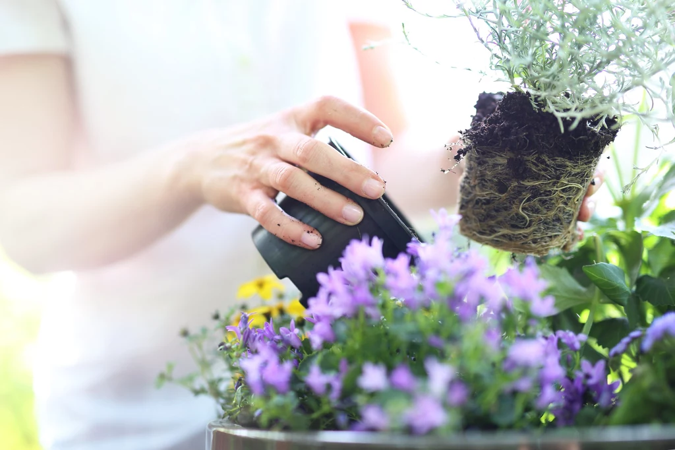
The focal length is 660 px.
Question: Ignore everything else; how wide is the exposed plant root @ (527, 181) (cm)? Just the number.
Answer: 10.2

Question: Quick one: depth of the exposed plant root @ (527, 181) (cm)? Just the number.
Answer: 42.1

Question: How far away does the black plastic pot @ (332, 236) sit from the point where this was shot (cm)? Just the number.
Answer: 42.9

